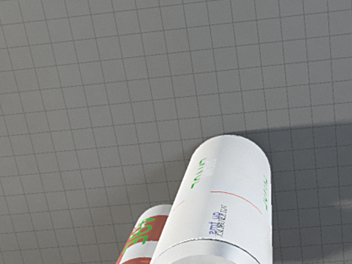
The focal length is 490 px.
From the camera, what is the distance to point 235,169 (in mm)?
258

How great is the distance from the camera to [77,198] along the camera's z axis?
34.7 cm

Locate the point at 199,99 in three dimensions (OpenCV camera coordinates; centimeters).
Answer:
(1.5, -2.0, 30.9)

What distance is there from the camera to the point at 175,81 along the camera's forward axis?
0.31 meters

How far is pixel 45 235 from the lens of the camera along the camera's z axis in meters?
0.36

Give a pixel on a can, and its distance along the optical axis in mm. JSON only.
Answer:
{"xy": [216, 239], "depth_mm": 191}

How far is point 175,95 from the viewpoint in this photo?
12.24 inches

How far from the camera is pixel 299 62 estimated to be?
0.29m

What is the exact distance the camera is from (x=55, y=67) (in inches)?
12.55

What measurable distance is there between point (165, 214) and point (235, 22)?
0.430 ft

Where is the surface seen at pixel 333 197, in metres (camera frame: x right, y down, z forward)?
(0.104, 0.044, 0.314)

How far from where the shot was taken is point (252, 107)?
0.998ft
